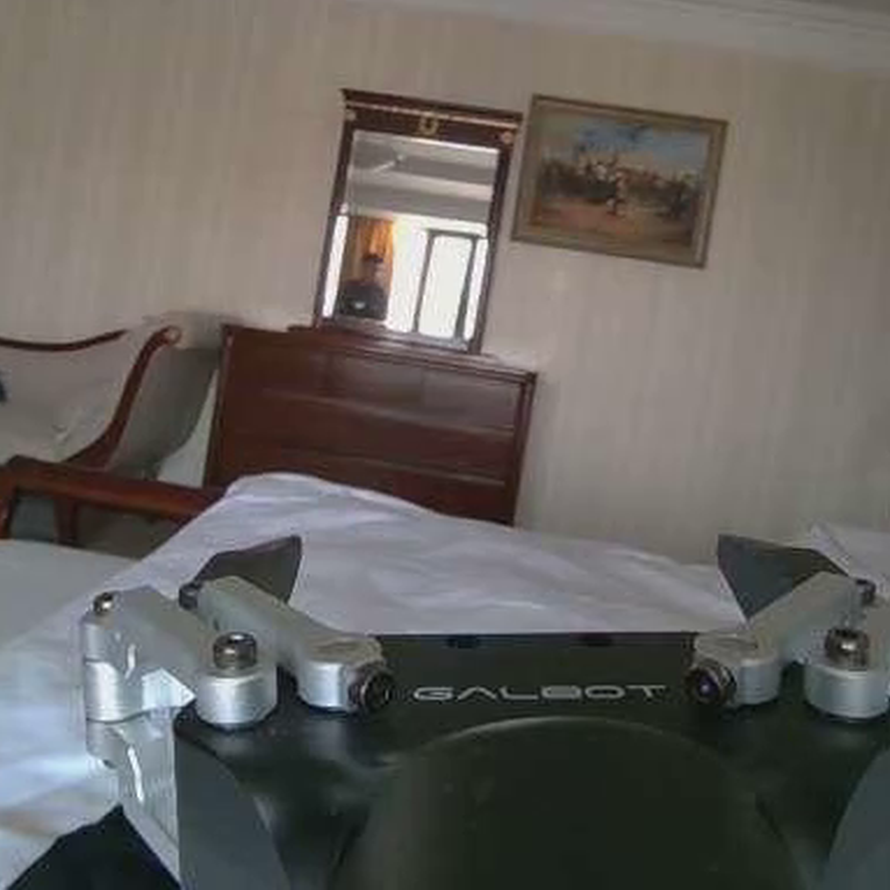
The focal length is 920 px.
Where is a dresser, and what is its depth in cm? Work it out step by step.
Position in the image: (370, 426)
Endpoints: (216, 399), (526, 435)
Apparent size = sqrt((526 - 216)^2 + (435 - 399)^2) = 312 px
Actual size: about 110.2 cm
Distance from the camera = focal length * actual size / apparent size = 920 * 110.2 / 312 = 324.9 cm
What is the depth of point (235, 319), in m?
3.70
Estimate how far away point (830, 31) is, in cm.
356.4
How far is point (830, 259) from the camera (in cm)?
357.1
